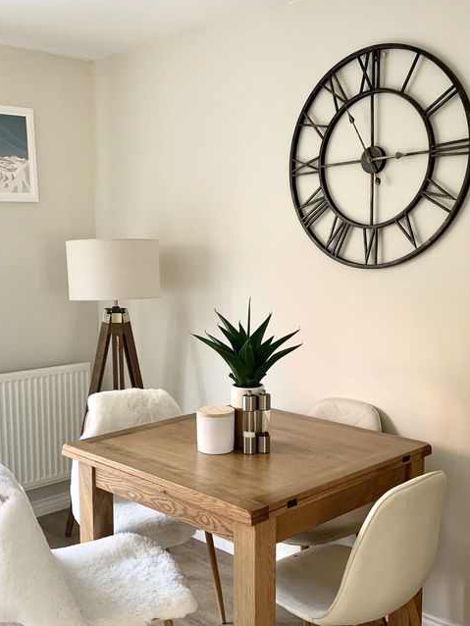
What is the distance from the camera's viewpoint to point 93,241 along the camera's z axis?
10.9ft

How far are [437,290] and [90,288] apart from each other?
155cm

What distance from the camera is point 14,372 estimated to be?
145 inches

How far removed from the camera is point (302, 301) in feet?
10.2

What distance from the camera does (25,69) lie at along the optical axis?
372cm

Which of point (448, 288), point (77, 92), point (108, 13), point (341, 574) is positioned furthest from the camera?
point (77, 92)

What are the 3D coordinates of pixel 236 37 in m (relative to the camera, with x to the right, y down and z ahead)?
(0.01, -1.20, 3.28)

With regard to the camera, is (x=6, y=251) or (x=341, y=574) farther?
(x=6, y=251)

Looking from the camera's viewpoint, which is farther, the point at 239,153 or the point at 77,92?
the point at 77,92

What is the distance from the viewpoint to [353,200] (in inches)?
113

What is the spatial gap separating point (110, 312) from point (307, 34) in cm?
153

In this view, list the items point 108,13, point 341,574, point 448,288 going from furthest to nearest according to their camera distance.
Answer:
1. point 108,13
2. point 448,288
3. point 341,574

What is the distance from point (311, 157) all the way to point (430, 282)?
740mm

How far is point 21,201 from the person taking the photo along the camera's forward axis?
373cm

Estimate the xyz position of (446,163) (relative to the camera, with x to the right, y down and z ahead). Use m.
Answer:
(0.74, -0.52, 2.59)

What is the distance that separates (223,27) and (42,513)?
8.56ft

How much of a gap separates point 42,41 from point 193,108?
0.84 meters

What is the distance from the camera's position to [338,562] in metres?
2.27

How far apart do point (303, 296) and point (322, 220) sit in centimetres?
33

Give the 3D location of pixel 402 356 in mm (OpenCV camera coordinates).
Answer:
(635, 167, 2761)

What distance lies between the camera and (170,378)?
3.79 m

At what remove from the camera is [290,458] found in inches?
91.4

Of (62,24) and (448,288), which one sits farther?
(62,24)
